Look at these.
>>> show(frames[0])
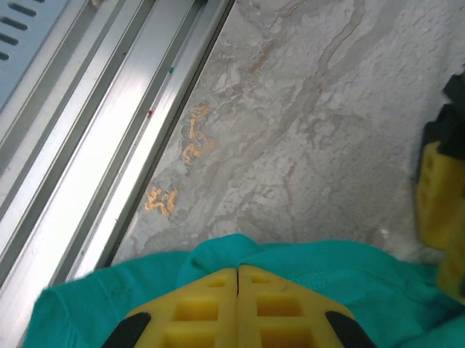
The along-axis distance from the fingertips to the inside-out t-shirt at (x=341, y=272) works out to 1.5 inches.
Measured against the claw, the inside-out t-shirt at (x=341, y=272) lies right.
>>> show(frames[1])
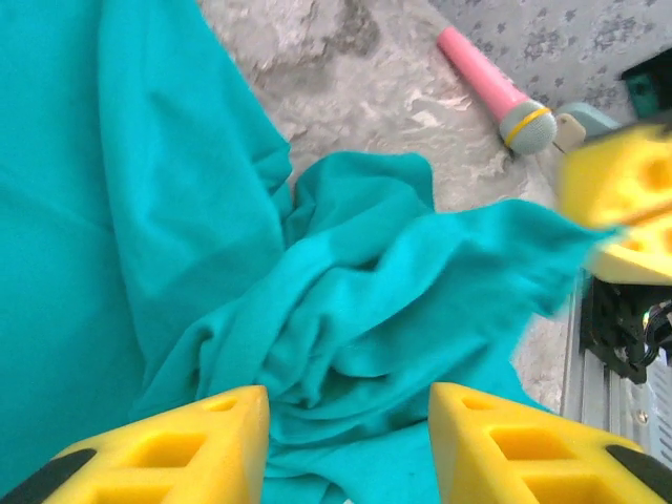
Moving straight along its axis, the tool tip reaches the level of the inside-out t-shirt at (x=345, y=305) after 1.6 inches.
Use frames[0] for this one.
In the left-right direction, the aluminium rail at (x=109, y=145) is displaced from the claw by 2.9 inches left.
